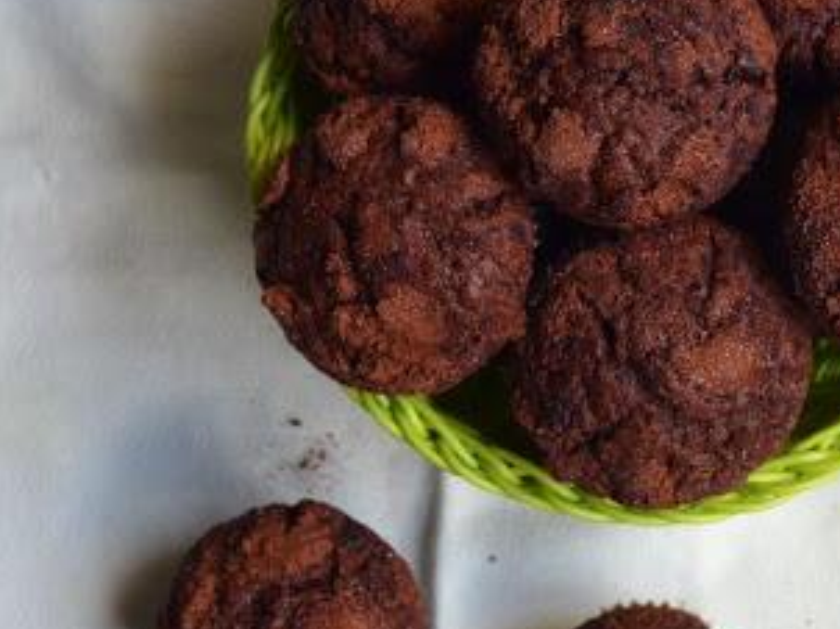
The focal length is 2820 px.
1. I'd like the distance from the camera to the chocolate muffin at x=663, y=365. No need to be exact.
roughly 27 inches
2. how wide the chocolate muffin at x=663, y=365 is? No need to be exact.
roughly 3 inches
3. How far does the camera sit from the cracked muffin top at x=627, y=76? No need to be exact.
roughly 26 inches
